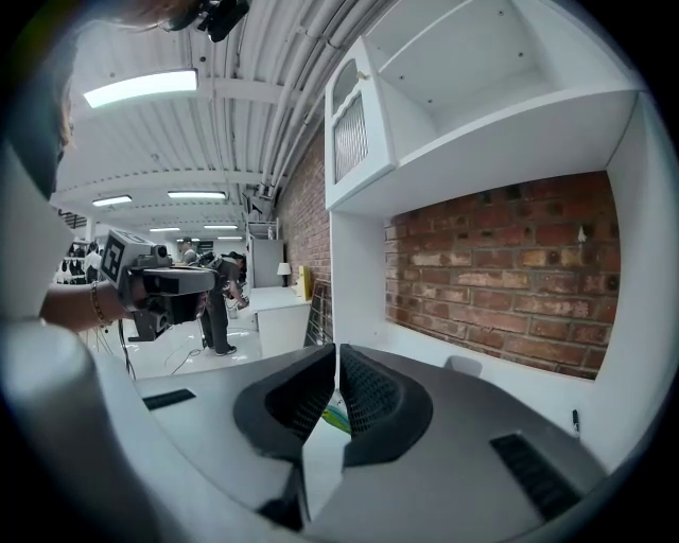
- spatial distance the surface at column 236, row 326 to the surface at column 358, row 181: 286.9 centimetres.
- direct distance the surface at column 347, row 297–the surface at column 289, row 217: 217.0 centimetres.
- camera-nearest of the surface at column 236, row 326 and the surface at column 440, row 334: The surface at column 440, row 334.
